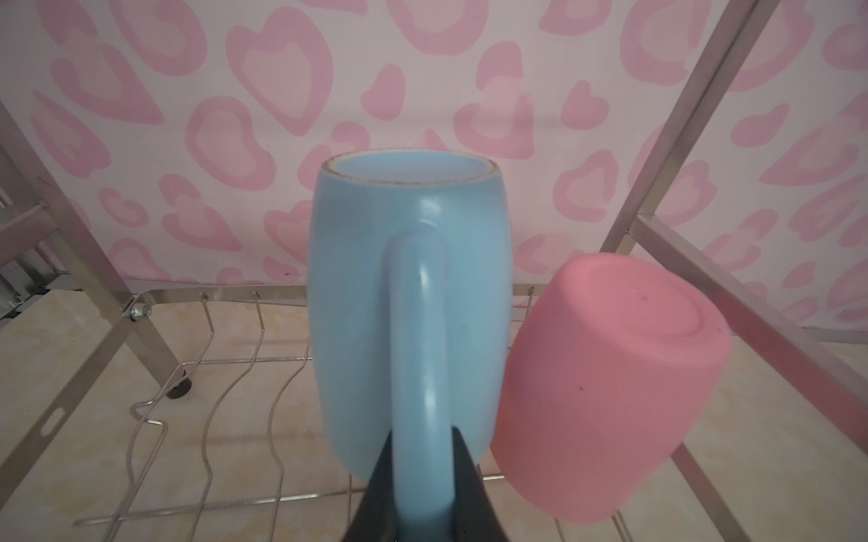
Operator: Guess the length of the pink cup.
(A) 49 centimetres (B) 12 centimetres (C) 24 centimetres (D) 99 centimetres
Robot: (B) 12 centimetres
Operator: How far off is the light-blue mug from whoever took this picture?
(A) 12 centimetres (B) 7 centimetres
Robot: (B) 7 centimetres
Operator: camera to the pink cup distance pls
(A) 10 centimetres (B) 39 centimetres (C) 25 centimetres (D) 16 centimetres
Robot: (A) 10 centimetres
